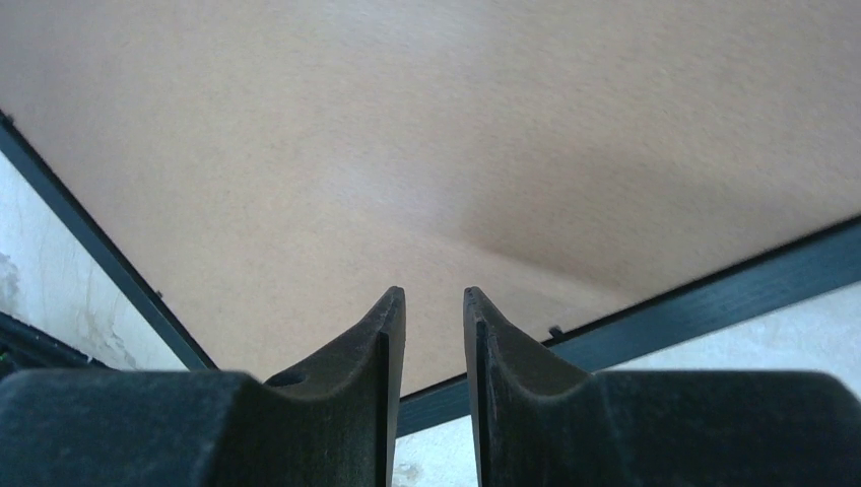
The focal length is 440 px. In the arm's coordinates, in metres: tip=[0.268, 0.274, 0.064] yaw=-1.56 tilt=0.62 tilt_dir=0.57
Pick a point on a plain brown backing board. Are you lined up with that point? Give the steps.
Plain brown backing board: pixel (557, 152)
Going straight down, the gripper lands at: (477, 243)
Offset right in the picture ~ 0.031 m
Offset up in the picture ~ 0.043 m
Picture right, in the arm's axes = (cos(yaw), sin(yaw)) = (cos(-1.56), sin(-1.56)) = (0.011, -1.000)
Picture up, in the arm's axes = (-sin(yaw), cos(yaw)) = (1.000, 0.011)
Move = offset right * picture right + offset up * picture up = 0.031 * (0.011, -1.000) + 0.043 * (1.000, 0.011) = (0.043, -0.031) m
New position = tip + move = (0.268, 0.274) + (0.043, -0.031) = (0.311, 0.243) m
Distance to move = sqrt(0.043**2 + (-0.031)**2) = 0.053 m
Lined up (within 0.02 m)? 0.053 >= 0.02, so no
